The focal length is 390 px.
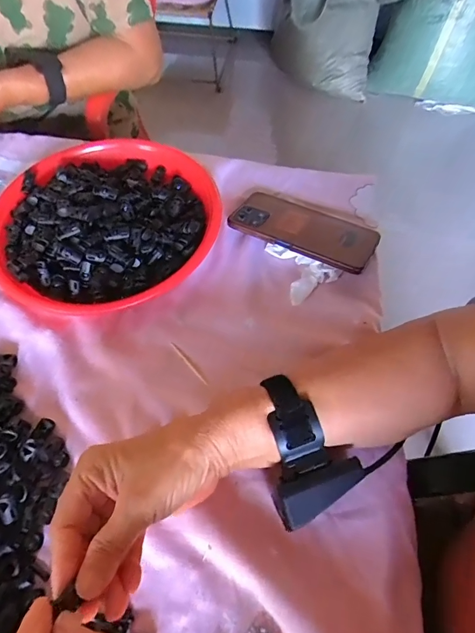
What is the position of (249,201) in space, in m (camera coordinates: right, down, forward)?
(0.014, -0.138, 0.460)

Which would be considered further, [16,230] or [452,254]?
[452,254]

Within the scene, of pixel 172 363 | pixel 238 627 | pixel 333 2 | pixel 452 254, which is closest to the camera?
pixel 238 627

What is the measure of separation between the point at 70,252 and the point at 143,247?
0.073 metres

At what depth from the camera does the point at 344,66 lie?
1351 mm

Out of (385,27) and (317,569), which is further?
(385,27)

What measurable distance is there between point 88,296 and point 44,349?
0.066 meters

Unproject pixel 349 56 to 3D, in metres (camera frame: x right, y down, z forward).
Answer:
(0.387, -0.898, 1.321)

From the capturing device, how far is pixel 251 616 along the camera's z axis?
280mm

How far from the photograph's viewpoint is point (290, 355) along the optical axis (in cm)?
37.3

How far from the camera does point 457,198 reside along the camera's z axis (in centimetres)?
152.5

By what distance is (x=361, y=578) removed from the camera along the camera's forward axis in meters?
0.291

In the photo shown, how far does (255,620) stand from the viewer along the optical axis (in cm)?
27.7

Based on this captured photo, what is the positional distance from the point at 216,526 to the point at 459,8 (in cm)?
150.4

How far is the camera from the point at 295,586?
28.4cm

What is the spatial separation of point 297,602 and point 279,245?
0.322 metres

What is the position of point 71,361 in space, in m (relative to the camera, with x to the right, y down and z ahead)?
(-0.159, 0.044, 0.374)

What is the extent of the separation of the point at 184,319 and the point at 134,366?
67 mm

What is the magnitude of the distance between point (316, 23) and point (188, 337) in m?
1.180

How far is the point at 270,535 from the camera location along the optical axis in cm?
30.2

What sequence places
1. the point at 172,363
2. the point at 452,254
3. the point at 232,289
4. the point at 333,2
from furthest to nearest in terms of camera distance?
the point at 452,254 → the point at 333,2 → the point at 232,289 → the point at 172,363

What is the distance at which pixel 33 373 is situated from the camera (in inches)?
14.63

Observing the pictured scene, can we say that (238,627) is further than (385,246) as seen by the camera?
No
